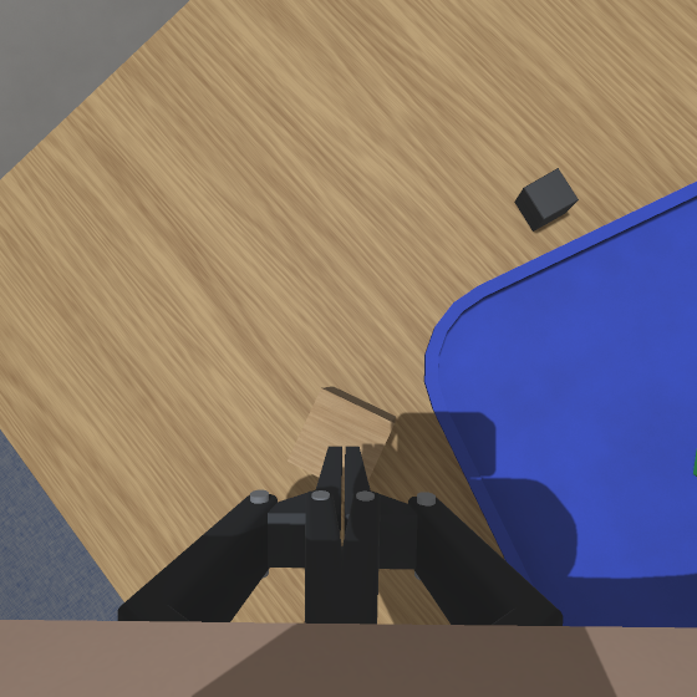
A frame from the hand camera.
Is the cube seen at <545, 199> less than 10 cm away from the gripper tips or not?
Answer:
nope
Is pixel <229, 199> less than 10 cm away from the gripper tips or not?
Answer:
nope
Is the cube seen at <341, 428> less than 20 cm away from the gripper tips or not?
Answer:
yep
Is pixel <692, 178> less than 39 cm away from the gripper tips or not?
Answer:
yep
